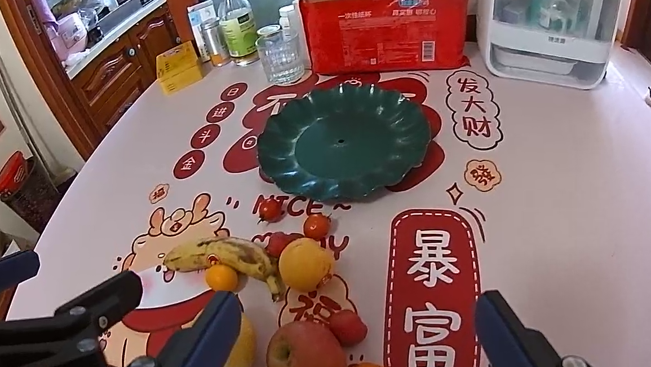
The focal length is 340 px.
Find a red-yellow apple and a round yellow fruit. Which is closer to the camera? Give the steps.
Red-yellow apple: at (304, 358), depth ~ 24.8 cm
Round yellow fruit: at (304, 263), depth ~ 31.5 cm
Depths: 24.8 < 31.5
Answer: red-yellow apple
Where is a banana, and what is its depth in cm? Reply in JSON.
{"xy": [244, 256], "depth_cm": 34.6}
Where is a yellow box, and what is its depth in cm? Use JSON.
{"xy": [179, 70], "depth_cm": 64.4}
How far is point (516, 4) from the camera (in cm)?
45.6
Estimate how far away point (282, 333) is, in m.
0.268
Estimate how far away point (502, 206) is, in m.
0.389
